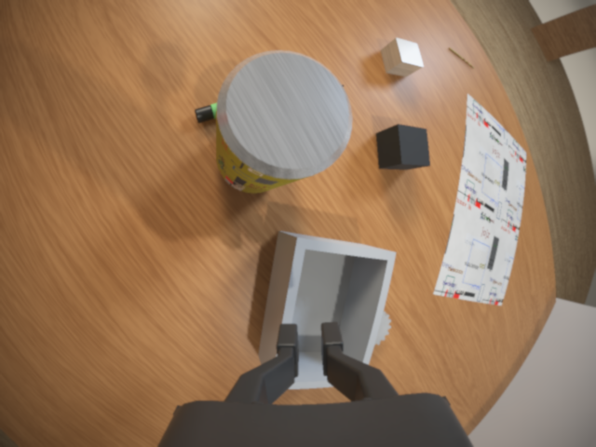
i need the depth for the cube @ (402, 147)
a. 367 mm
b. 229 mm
b
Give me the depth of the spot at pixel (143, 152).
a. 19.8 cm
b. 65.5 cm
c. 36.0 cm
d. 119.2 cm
a
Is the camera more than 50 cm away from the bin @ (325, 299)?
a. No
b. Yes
a
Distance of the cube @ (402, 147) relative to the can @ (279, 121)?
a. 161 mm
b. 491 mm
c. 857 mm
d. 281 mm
a
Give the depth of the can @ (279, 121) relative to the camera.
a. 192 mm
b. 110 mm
b
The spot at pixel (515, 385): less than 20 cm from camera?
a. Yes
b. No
b
